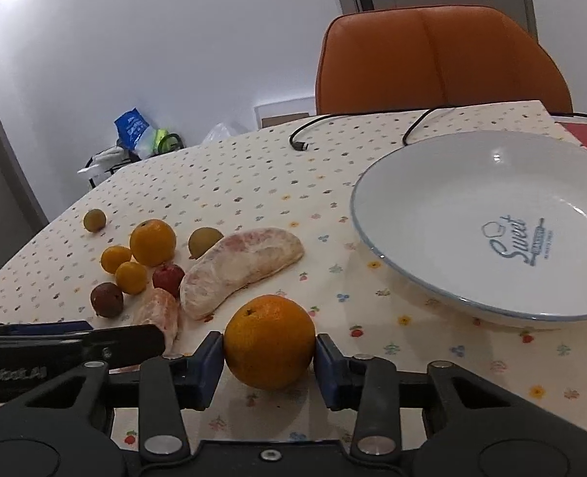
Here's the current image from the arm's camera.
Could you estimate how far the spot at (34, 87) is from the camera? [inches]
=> Estimated at 75.1 inches.
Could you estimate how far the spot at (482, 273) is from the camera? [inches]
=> Estimated at 7.3 inches.
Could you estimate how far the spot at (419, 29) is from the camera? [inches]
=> Estimated at 21.8 inches.
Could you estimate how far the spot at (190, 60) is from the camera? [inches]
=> Estimated at 65.1 inches.
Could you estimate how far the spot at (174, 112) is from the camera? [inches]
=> Estimated at 72.4 inches.
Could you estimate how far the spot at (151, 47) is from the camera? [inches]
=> Estimated at 64.7 inches.
